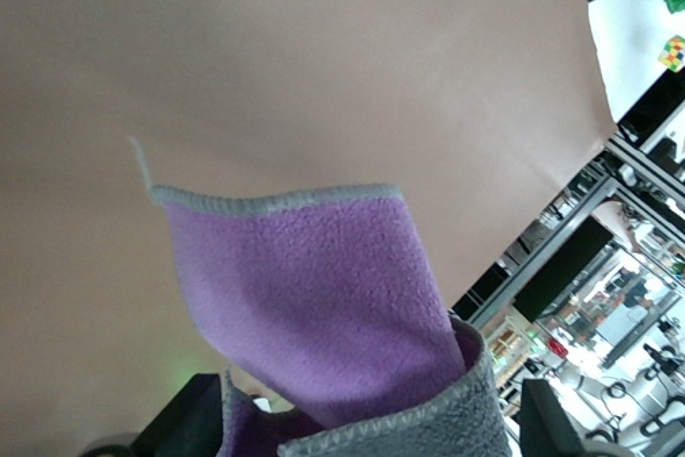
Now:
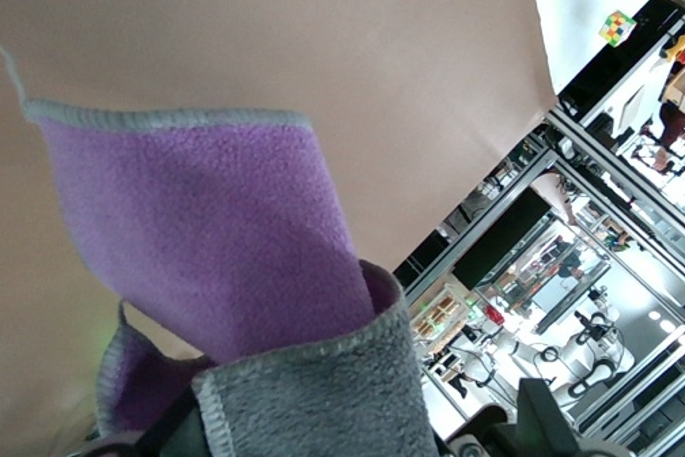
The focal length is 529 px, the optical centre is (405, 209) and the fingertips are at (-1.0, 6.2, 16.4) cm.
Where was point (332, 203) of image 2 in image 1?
[425, 269]
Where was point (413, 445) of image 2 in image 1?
out of view
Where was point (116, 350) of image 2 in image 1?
[226, 415]
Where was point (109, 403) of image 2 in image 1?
out of view
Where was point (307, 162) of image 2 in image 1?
[402, 232]
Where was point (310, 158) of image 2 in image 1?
[404, 227]
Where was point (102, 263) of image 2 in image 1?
[215, 329]
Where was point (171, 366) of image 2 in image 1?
[269, 422]
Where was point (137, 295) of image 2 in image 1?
[247, 360]
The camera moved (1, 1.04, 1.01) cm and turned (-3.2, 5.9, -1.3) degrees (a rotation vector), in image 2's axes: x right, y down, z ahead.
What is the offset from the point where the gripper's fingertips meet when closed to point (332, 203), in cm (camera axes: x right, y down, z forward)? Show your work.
In image 1: (425, 269)
Lens distortion: small
Corrected for the turn = (425, 269) rotated by (3.2, -5.9, 1.3) degrees = (369, 239)
Shift in x = 369 - 332 = 37 px
Pixels from centre = 369 - 405 = -36 px
Depth = (focal length × move right - pixels from centre × move ahead) / shift = (529 × 1 - (-36) × 1.01) / 37 = (529 - (-36.36)) / 37 = 565.36 / 37 = 15.3 cm
Right of the camera = (x - centre x) × depth / focal length = (332 - 405) × 15.3 / 529 = -2.1 cm
Down from the camera = (y - centre y) × depth / focal length = (203 - 209) × 15.3 / 529 = -0.2 cm
From the fingertips = (right, down, depth) - fingertips = (-2.1, -0.2, 15.3) - (-1.0, 6.2, 16.4) = (-1.1, -6.4, -1.1) cm
Would the fingertips close on that exact spot? no
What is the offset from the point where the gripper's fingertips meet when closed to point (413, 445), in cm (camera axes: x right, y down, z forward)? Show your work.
In image 1: out of view, so can't triangulate
Depth ≈ 15.2 cm
Right of the camera = (x - centre x) × depth / focal length = (413 - 405) × 15.2 / 529 = 0.2 cm
Down from the camera = (y - centre y) × depth / focal length = (445 - 209) × 15.2 / 529 = 6.8 cm
From the fingertips = (right, down, depth) - fingertips = (0.2, 6.8, 15.2) - (-1.0, 6.2, 16.4) = (1.2, 0.6, -1.2) cm
Would the fingertips close on that exact spot? yes
